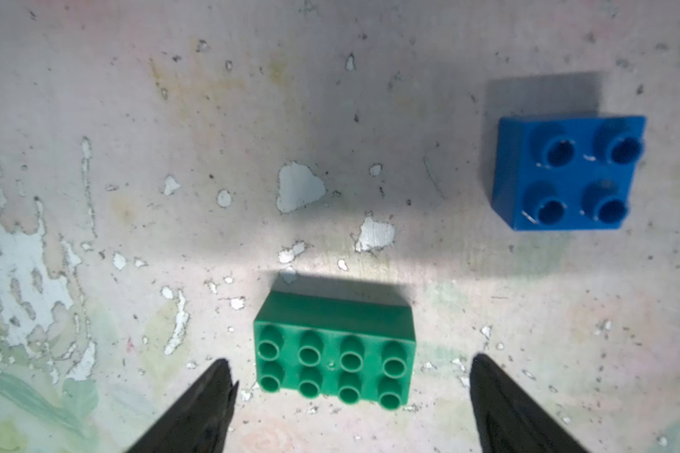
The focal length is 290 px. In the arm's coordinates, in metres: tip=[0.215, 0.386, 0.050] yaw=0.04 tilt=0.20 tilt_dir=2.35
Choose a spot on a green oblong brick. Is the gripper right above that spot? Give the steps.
Green oblong brick: at (334, 356)
Going straight down, the gripper lands at: (355, 311)
Offset right in the picture ≈ -0.008 m
Offset up in the picture ≈ -0.015 m
Picture right, in the arm's axes = (cos(yaw), sin(yaw)) = (cos(0.04), sin(0.04)) = (0.999, 0.040)
Picture up, in the arm's axes = (-sin(yaw), cos(yaw)) = (-0.040, 0.999)
Move = offset right · picture right + offset up · picture up = -0.008 · (0.999, 0.040) + (-0.015) · (-0.040, 0.999) = (-0.007, -0.015) m
New position = tip + move = (0.215, 0.386) + (-0.007, -0.015) = (0.208, 0.371) m
Length of the move = √((-0.007)² + (-0.015)²) = 0.017 m
Lined up (within 0.02 m)? 0.017 < 0.02, so yes
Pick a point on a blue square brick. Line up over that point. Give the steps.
Blue square brick: at (565, 172)
Going straight down, the gripper lands at: (355, 311)
Offset right in the picture ≈ 0.063 m
Offset up in the picture ≈ 0.059 m
Picture right, in the arm's axes = (cos(yaw), sin(yaw)) = (cos(0.04), sin(0.04)) = (0.999, 0.040)
Picture up, in the arm's axes = (-sin(yaw), cos(yaw)) = (-0.040, 0.999)
Move = offset right · picture right + offset up · picture up = 0.063 · (0.999, 0.040) + 0.059 · (-0.040, 0.999) = (0.061, 0.061) m
New position = tip + move = (0.215, 0.386) + (0.061, 0.061) = (0.276, 0.447) m
Length of the move = √(0.061² + 0.061²) = 0.086 m
Already lined up (within 0.02 m)? 0.086 ≥ 0.02, so no
